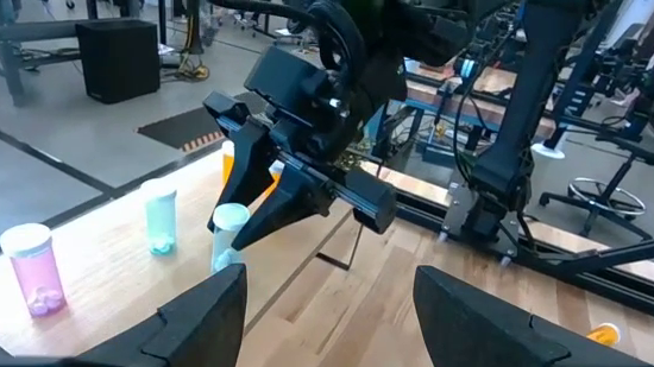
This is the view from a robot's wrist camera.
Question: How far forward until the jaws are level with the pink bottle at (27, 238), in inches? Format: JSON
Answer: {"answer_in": 4.6}

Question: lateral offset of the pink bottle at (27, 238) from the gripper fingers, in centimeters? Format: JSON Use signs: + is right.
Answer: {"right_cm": -17.8}

